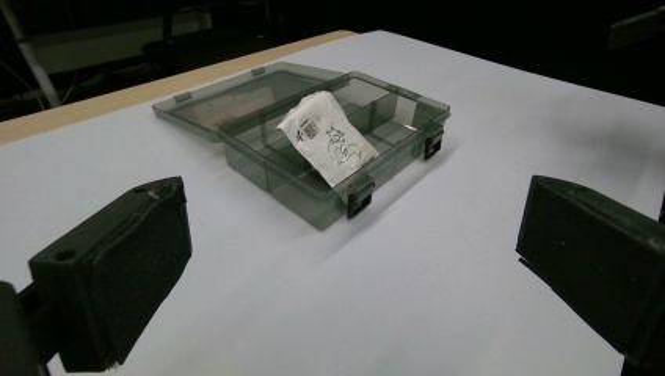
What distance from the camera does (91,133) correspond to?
0.349 m

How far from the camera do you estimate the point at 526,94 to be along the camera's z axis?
1.600ft

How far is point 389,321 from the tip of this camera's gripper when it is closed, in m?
0.126

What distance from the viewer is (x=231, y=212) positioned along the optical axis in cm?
27.6

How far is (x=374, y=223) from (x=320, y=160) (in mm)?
67

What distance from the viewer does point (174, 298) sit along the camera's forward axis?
0.215m

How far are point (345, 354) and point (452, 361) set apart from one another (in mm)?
61

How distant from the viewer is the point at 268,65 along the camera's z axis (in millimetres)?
483

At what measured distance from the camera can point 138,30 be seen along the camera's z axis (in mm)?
1365

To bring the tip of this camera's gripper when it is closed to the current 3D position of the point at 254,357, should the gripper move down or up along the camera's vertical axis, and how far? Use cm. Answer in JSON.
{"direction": "down", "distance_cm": 8.7}

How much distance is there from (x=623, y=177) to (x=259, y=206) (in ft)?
1.186

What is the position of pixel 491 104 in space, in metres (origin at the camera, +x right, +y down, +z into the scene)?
(0.214, -0.114, 0.457)

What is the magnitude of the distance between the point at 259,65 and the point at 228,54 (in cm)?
68.4

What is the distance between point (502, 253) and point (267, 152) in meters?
0.227

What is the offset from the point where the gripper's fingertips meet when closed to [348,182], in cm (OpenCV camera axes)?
(0.3, -1.2, 14.0)

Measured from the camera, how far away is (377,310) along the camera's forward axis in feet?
0.708

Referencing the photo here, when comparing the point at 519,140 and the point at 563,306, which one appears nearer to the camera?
the point at 563,306

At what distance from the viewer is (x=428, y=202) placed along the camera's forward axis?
0.298m

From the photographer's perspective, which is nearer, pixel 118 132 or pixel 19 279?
pixel 19 279

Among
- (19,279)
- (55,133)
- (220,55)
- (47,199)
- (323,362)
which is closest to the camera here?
(323,362)

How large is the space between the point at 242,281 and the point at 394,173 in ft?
0.553

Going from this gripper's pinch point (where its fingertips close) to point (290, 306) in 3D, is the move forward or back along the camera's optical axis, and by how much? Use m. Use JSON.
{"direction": "forward", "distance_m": 0.101}

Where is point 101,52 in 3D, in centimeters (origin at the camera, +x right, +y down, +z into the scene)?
(-91.2, -53.6, 133.0)

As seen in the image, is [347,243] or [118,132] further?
[118,132]

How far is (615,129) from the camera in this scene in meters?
0.422

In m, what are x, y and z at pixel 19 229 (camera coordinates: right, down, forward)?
(-0.231, 0.031, 0.250)

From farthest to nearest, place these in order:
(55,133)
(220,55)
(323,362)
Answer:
(220,55)
(55,133)
(323,362)
